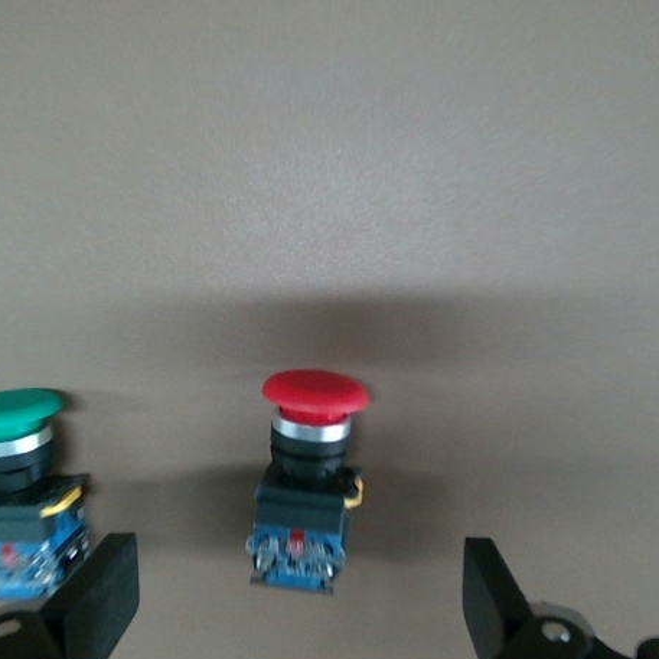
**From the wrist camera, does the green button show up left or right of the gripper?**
left

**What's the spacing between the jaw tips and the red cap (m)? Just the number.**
0.055

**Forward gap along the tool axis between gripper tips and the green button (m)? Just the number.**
0.043

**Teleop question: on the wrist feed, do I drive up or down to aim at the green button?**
up

